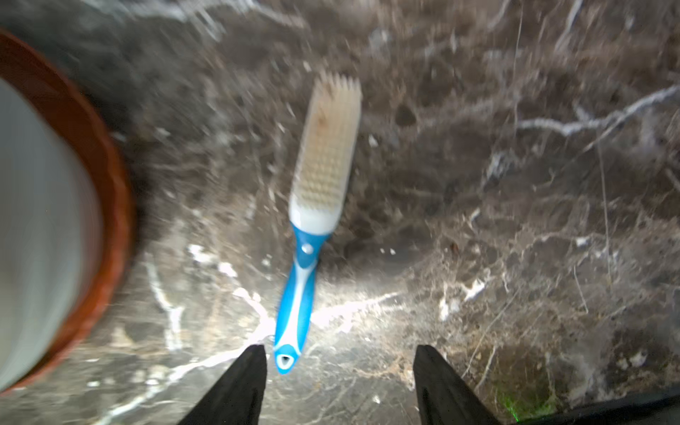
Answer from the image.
* **sideways alignment to the brush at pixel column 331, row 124:** 0.005 meters to the left
* **Gripper-view vertical move to the brush:** up
* **fingertip plane to the brush:** 0.120 meters
